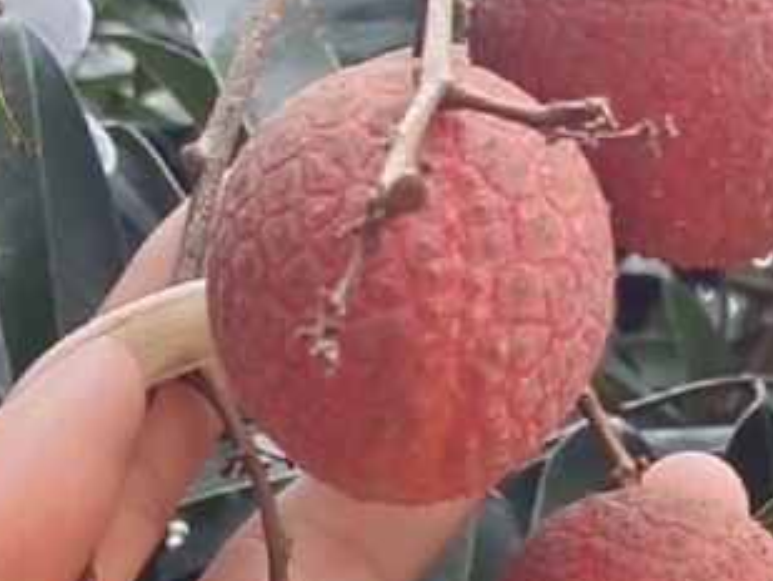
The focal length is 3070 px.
open gripper how much for the lychee fruit at (x=406, y=289)? No need to be exact. Don't use digits.
Answer: three centimetres
What distance separates the lychee fruit at (x=406, y=289) from the camera? No need to be exact. Don't use digits.
Answer: twenty-five centimetres
